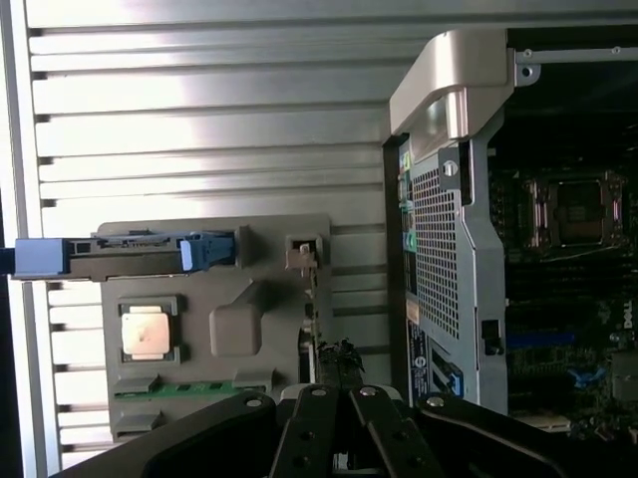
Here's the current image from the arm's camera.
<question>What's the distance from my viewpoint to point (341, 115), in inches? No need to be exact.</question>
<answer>15in</answer>
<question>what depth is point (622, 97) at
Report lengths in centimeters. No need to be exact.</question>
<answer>32cm</answer>
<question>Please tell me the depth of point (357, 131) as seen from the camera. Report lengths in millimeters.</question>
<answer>377mm</answer>
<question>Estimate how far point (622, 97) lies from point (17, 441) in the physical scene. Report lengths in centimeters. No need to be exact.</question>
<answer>63cm</answer>
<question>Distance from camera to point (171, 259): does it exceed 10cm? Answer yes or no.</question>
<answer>Yes</answer>
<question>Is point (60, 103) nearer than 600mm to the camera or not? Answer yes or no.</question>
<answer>Yes</answer>
